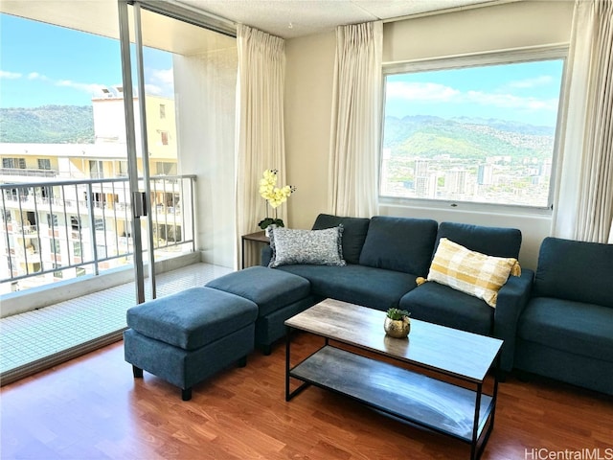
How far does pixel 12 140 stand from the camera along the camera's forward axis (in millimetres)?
2875

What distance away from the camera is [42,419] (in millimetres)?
2162

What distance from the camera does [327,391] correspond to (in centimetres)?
246

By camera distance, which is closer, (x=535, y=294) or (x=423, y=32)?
(x=535, y=294)

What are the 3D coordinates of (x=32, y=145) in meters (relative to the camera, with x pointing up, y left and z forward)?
(0.65, 2.09, 3.08)

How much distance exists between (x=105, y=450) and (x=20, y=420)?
0.61 meters

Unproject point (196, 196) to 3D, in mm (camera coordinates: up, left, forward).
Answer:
(340, 1129, 4152)

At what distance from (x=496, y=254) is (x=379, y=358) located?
3.86ft

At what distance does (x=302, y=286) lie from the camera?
123 inches

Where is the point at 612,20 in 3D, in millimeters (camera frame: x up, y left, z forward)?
(1400, -2047, 2699)

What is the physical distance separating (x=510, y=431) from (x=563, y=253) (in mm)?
1385

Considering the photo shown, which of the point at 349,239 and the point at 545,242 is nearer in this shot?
the point at 545,242

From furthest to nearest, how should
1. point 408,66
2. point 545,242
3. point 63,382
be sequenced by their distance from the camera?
point 408,66 > point 545,242 > point 63,382

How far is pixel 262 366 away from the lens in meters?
2.75

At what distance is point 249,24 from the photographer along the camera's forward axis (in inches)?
146

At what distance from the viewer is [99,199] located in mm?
4039

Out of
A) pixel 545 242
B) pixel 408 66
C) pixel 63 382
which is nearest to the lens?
pixel 63 382

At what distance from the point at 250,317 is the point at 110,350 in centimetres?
116

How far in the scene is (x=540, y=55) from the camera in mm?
3062

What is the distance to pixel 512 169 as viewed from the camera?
3.30m

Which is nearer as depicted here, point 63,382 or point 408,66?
point 63,382

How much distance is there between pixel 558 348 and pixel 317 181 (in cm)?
260

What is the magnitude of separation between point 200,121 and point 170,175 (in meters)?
0.62
